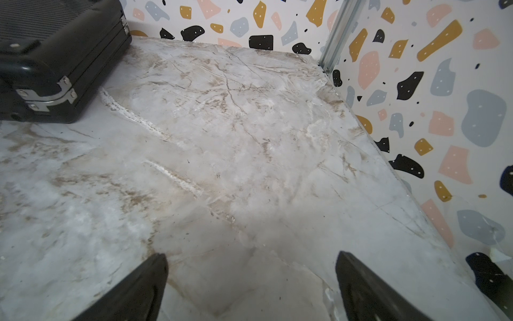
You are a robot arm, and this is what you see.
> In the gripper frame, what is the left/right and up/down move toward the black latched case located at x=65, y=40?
Go 18.8 cm left and 10.7 cm up.
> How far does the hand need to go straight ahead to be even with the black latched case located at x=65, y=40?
Looks like 14.4 cm.
